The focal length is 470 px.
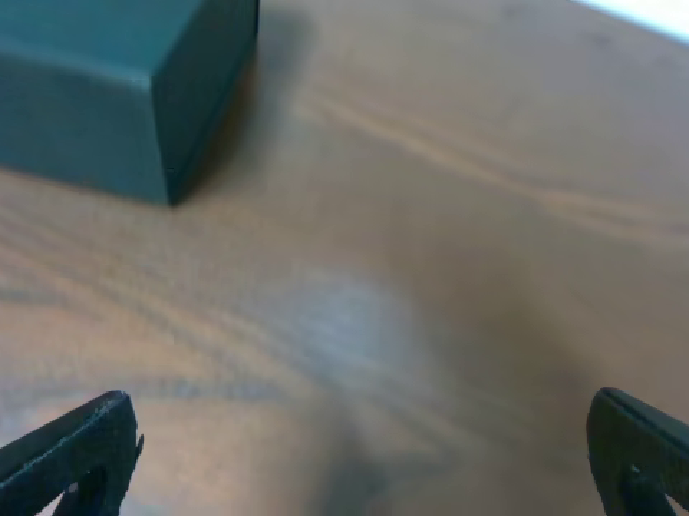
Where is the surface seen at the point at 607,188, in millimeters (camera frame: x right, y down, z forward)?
(192, -51, 333)

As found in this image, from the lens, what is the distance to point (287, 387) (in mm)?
212

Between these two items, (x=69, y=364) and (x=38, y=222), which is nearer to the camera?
(x=69, y=364)

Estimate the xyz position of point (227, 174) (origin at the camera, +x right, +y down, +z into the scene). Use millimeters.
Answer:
(-68, -49, 274)

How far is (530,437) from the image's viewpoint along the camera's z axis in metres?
0.219

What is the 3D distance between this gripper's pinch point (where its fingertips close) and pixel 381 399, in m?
0.126

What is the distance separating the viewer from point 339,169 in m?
0.293

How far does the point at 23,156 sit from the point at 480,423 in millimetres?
260

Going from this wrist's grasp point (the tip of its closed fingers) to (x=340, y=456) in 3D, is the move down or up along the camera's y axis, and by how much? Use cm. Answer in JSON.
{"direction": "down", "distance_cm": 5.1}

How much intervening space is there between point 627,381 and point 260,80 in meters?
0.297

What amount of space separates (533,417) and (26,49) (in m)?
0.274

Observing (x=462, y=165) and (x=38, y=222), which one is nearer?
(x=38, y=222)

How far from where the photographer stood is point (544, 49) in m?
0.430

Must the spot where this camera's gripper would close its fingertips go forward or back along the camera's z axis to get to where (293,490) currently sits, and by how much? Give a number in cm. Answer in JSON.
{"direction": "forward", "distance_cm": 9.4}

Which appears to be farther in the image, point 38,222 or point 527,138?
point 527,138

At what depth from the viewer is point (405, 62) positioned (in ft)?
1.227

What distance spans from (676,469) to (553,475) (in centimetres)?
16.6

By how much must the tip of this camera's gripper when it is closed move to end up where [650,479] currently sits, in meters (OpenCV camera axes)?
(0.047, 0.001, -0.022)

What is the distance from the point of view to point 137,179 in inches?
9.28

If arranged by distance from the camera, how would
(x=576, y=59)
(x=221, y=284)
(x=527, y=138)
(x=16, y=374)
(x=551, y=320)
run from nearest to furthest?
1. (x=16, y=374)
2. (x=221, y=284)
3. (x=551, y=320)
4. (x=527, y=138)
5. (x=576, y=59)

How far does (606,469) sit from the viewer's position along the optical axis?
3.39 inches

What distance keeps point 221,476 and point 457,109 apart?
0.292 metres

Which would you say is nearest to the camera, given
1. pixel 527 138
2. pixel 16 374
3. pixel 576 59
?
pixel 16 374

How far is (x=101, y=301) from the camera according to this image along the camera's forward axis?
21.8 centimetres

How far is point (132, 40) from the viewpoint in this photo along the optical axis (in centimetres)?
19.8

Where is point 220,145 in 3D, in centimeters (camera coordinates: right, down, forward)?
(-7.6, -6.9, 28.6)

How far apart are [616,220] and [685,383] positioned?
11.6cm
